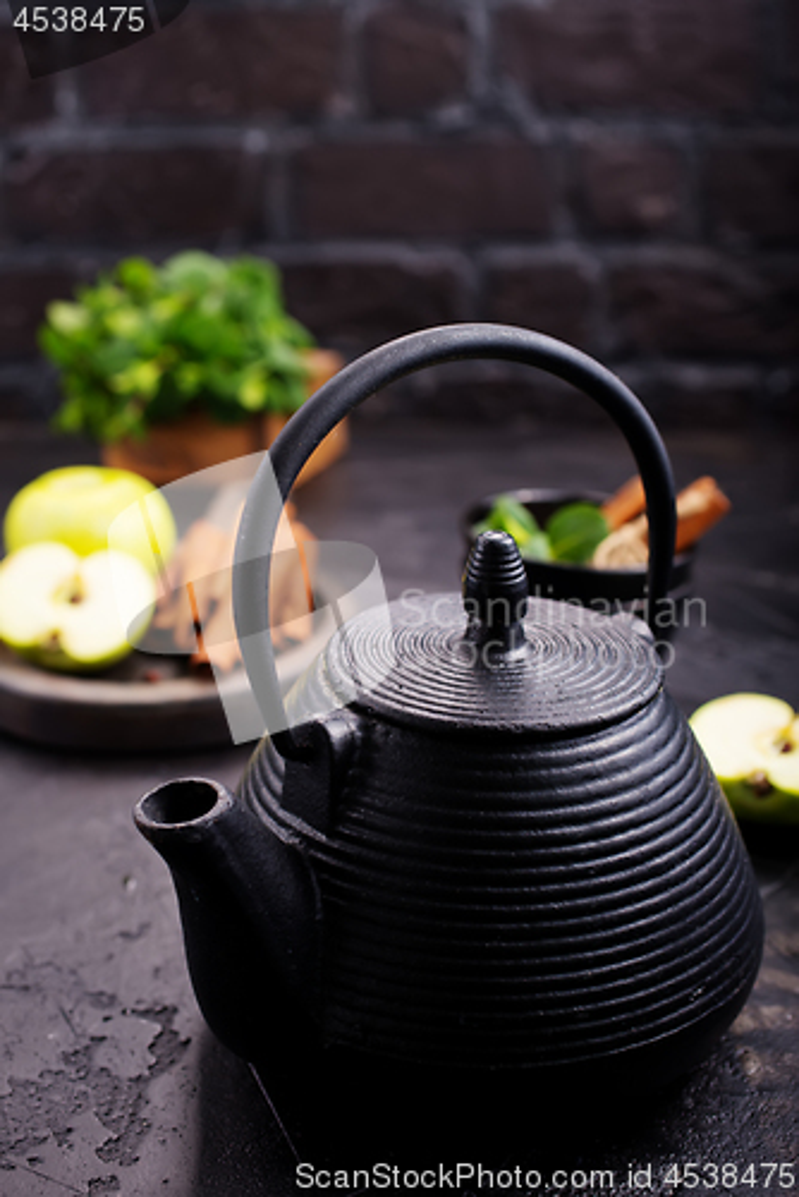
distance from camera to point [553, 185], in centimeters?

Looks like 123.7 cm.

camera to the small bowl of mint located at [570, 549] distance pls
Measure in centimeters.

About 69.2 cm.

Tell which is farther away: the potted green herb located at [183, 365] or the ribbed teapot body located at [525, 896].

That would be the potted green herb.

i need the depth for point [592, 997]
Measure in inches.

16.1 in or so.

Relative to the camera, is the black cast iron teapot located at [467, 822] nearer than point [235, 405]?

yes

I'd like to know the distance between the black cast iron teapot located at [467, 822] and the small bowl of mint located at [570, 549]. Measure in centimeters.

29.5 cm

